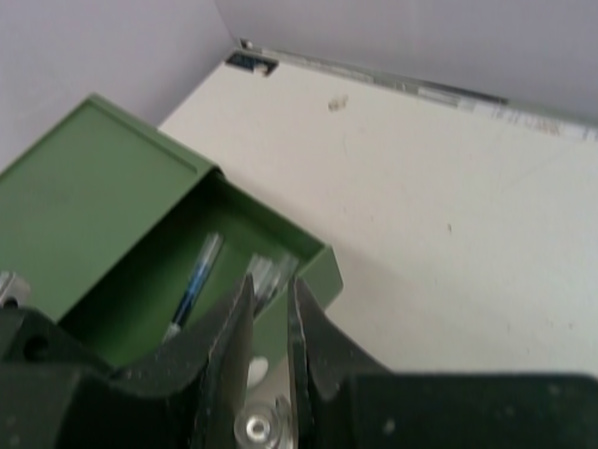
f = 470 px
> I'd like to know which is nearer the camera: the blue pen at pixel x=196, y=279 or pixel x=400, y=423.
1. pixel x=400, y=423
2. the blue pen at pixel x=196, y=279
1.
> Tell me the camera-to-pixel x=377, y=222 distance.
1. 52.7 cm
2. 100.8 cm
1.
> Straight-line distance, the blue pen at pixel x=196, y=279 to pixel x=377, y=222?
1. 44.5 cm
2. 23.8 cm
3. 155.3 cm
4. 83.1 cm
2.
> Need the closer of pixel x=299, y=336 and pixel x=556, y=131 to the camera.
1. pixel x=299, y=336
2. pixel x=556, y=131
1.
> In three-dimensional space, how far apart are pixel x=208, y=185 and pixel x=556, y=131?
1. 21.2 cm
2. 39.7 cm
2.
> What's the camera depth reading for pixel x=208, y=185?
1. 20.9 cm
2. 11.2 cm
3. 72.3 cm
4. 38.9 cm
4.
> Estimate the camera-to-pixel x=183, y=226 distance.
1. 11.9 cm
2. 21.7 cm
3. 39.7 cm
3.
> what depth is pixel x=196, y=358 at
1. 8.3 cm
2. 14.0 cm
1.
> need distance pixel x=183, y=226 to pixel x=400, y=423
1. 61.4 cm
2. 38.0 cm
2.
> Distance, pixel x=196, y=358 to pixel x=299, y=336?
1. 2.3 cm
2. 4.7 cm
1.
